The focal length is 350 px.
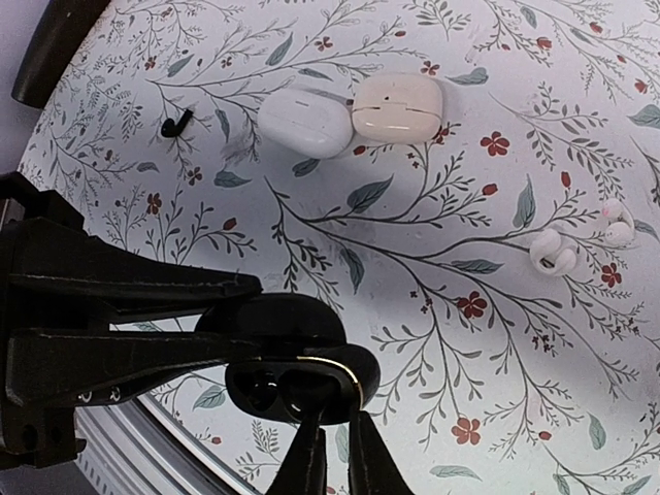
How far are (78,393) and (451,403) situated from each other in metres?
0.178

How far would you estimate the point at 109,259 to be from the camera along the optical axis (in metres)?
0.089

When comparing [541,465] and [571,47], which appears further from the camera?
[571,47]

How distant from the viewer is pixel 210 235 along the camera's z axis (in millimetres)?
239

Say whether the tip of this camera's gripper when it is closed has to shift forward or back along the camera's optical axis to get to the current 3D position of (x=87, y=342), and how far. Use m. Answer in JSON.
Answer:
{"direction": "back", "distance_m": 0.017}

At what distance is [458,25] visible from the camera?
0.673ft

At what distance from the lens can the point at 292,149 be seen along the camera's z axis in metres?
0.213

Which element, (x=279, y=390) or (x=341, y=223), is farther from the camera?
(x=341, y=223)

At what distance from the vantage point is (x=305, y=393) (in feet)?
0.323

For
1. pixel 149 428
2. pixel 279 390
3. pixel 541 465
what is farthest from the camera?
pixel 149 428

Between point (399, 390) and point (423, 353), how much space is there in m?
0.026

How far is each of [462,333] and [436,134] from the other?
11.8 centimetres

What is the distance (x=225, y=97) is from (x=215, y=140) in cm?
3.8

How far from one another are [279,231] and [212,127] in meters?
0.107

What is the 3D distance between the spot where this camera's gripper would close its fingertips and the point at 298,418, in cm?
1.3

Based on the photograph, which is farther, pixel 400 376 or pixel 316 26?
pixel 316 26

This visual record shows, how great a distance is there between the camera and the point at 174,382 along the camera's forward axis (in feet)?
0.764

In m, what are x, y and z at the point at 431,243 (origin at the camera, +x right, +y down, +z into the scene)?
(0.057, -0.001, 0.194)

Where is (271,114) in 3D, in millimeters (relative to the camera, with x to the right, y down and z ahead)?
(-38, -83, 212)

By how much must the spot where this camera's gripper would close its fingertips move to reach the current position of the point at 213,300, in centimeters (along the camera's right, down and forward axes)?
(-3.7, -3.6, 0.8)

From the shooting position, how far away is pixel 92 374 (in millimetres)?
76

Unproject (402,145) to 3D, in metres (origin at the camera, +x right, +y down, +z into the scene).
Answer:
(0.044, -0.061, 0.206)

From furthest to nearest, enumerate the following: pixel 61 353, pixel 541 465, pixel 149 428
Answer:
pixel 149 428 → pixel 541 465 → pixel 61 353

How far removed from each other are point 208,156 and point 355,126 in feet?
0.387

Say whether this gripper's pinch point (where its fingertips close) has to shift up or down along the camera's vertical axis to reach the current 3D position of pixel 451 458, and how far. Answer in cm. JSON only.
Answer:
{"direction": "down", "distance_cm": 7.2}

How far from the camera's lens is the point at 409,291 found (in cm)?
19.4

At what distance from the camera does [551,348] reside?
0.164 meters
